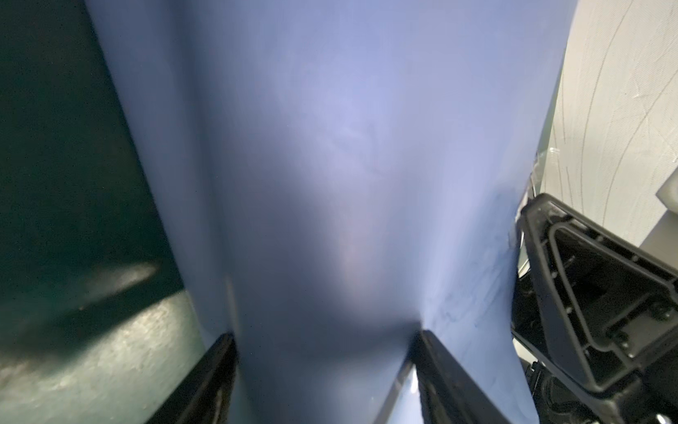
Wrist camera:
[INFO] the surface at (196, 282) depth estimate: 86 millimeters.
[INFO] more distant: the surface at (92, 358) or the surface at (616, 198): The surface at (616, 198).
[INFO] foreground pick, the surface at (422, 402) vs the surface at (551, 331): The surface at (422, 402).
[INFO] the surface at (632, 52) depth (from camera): 432 millimeters.
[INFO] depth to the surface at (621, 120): 467 millimeters.
